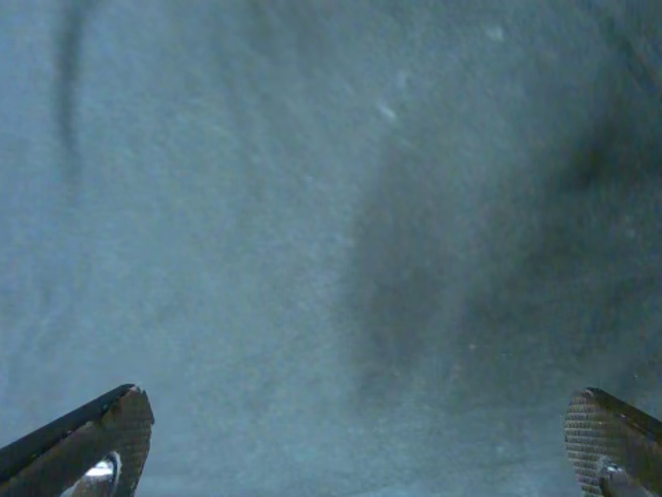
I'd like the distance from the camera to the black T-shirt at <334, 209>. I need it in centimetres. 17.5 cm
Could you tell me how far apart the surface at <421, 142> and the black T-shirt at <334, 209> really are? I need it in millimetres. 43 mm
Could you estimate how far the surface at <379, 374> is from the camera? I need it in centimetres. 18.8 cm
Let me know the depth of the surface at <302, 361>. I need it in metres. 0.204 m
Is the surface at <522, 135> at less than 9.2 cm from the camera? no
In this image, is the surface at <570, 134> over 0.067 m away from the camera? yes
